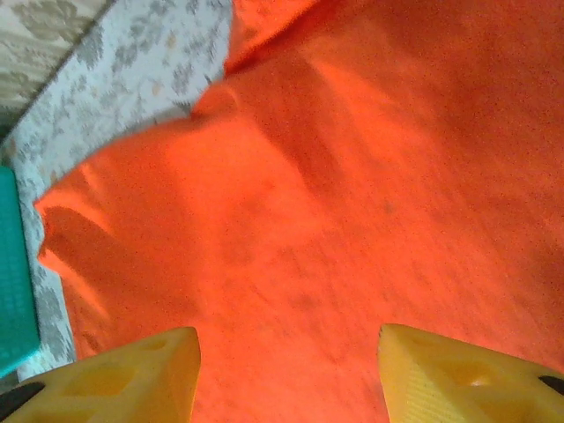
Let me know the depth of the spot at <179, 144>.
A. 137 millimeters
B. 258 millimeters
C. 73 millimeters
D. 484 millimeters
B
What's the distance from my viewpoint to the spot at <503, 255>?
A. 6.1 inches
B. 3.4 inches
A
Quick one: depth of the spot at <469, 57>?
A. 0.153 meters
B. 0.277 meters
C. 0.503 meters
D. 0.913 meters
A
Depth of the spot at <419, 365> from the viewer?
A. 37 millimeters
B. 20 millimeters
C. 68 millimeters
C
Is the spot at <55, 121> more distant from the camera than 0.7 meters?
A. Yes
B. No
B
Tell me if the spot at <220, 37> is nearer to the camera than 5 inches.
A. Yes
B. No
B
